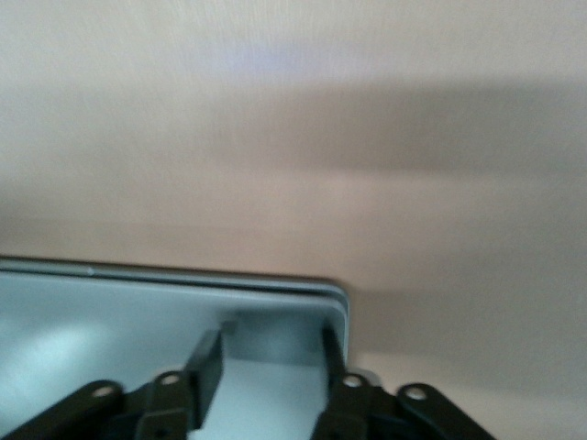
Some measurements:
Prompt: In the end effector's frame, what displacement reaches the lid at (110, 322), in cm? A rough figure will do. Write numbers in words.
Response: Left: nine centimetres / up: zero centimetres / forward: two centimetres

